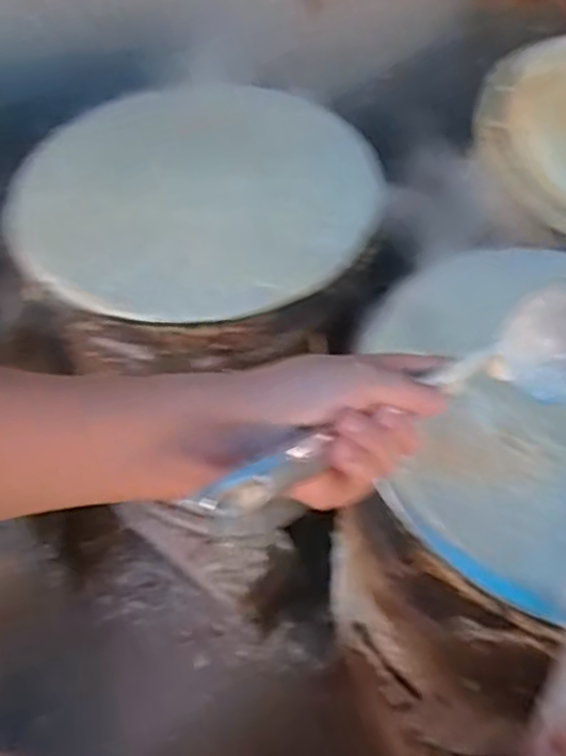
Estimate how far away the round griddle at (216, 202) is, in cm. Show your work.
Edges: (2, 207), (385, 207)
Physical size ≈ 40.5 cm
Apparent size = 385 - 2 = 383 px
Focal length ≈ 720 px
Distance = focal length × physical size / apparent size = 720 × 40.5 / 383 = 76.1 cm
